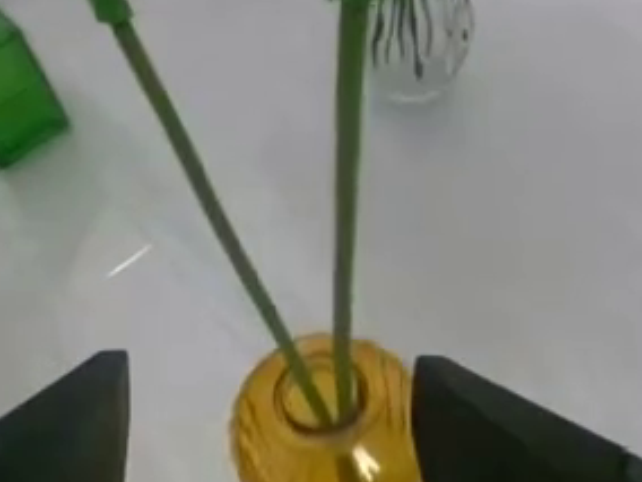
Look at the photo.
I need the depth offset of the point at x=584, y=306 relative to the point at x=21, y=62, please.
-6.5 cm
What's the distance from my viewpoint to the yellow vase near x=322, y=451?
19.7 cm
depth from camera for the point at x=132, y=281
34.8 cm
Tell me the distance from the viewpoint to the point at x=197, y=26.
46.7 cm
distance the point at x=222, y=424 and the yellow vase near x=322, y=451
11.2 cm
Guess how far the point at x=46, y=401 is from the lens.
8.0 cm
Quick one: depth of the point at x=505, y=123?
38.0 cm
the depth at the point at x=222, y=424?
29.9 cm
